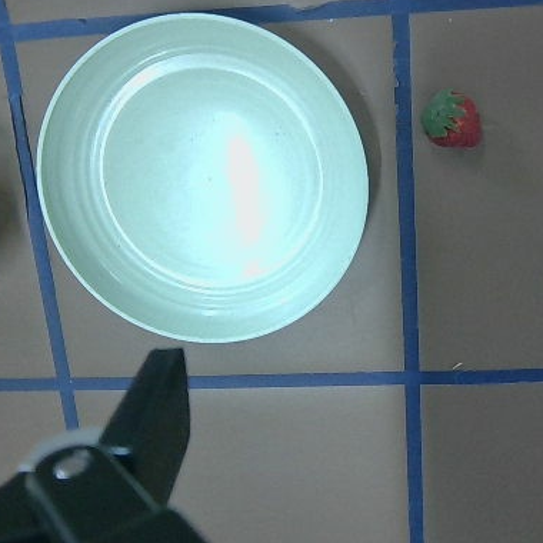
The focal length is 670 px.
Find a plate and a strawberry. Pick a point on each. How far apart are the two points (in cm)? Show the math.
Plate: at (202, 165), depth ≈ 40.8 cm
Strawberry: at (449, 119), depth ≈ 36.7 cm
Offset in the image plane ≈ 14.6 cm
Depth offset = 40.8 - 36.7 = 4.1 cm
Straight-line distance = √(offset in the image plane² + depth offset²) = √(14.6² + 4.1²) = 15.2 cm
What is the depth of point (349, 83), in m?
0.394
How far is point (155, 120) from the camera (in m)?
0.402
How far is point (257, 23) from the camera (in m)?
0.390
